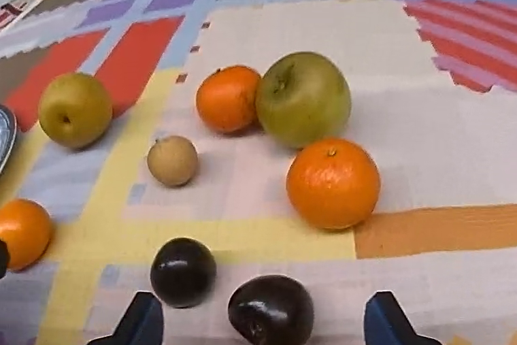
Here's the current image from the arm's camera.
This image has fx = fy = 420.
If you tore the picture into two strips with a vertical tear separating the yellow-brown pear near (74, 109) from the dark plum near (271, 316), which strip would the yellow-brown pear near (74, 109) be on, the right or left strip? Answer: left
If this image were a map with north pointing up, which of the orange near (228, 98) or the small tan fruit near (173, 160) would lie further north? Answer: the orange
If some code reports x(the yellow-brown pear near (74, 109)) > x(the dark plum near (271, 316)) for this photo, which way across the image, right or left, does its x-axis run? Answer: left
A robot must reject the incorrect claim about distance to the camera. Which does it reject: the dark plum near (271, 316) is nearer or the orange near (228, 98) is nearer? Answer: the orange is nearer
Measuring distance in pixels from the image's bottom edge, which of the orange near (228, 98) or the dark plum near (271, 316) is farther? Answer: the orange
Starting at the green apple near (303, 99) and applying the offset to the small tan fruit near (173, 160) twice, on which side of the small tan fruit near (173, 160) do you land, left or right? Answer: left
